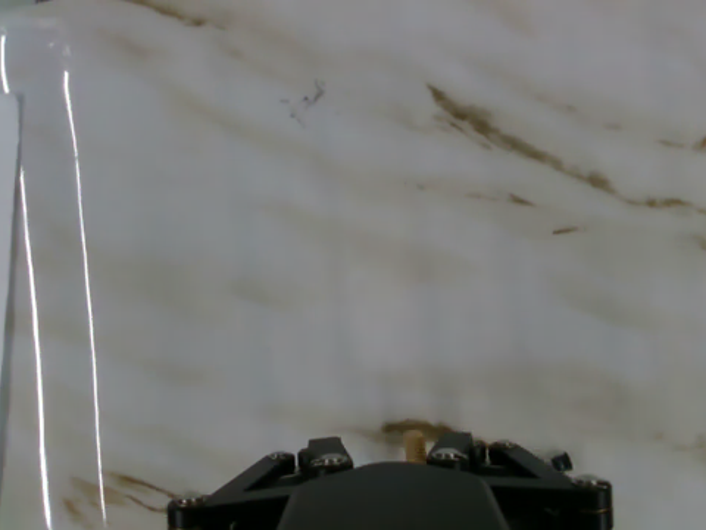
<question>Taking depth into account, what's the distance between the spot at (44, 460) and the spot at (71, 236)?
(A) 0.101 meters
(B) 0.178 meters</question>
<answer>(A) 0.101 meters</answer>
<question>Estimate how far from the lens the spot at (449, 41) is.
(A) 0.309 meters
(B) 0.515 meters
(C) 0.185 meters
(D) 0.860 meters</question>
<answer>(A) 0.309 meters</answer>
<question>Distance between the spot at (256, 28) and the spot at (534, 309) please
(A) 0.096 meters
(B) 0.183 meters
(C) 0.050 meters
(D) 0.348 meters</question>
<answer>(B) 0.183 meters</answer>
